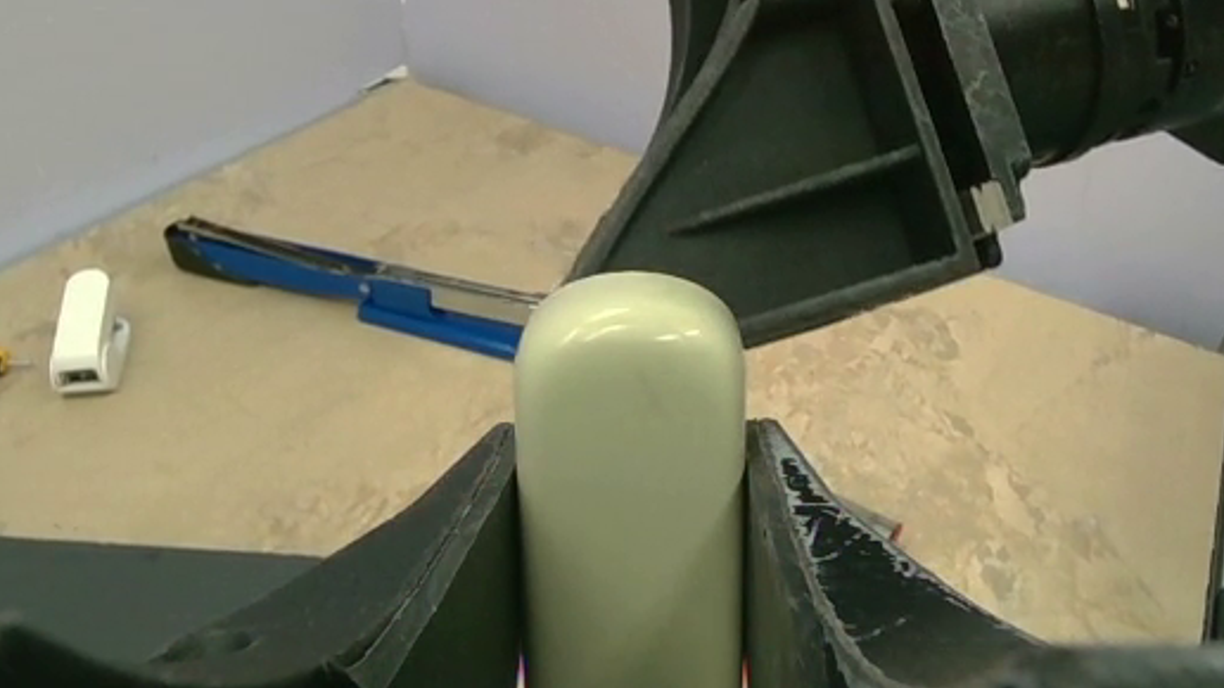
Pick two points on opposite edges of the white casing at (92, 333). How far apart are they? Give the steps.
Real size ~ 6.7 cm
Edge pixels: (82, 393), (104, 272)
Apparent size = sqrt((104 - 82)**2 + (393 - 272)**2) = 123 px
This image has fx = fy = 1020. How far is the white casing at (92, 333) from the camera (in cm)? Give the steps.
Distance from the camera = focal length * real size / apparent size = 1020 * 6.7 / 123 = 55.6 cm
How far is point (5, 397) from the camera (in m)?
0.538
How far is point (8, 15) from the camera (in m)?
0.611
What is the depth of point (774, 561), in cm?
9.3
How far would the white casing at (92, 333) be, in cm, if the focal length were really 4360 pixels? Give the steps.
Distance from the camera = focal length * real size / apparent size = 4360 * 6.7 / 123 = 237.5 cm
